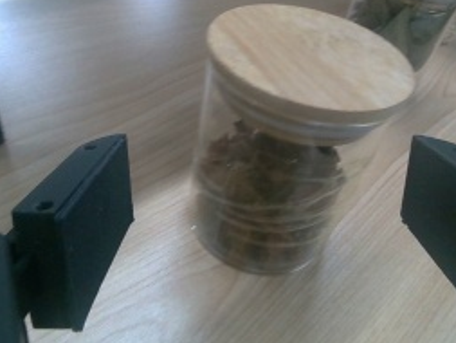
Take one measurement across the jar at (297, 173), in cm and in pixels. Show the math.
Actual size ≈ 10.2 cm
Edges: (287, 272), (316, 12)
Size in pixels = √((316 − 287)² + (272 − 12)²) = 262 px
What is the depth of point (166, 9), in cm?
33.0
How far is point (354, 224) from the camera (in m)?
0.185
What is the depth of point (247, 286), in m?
0.154
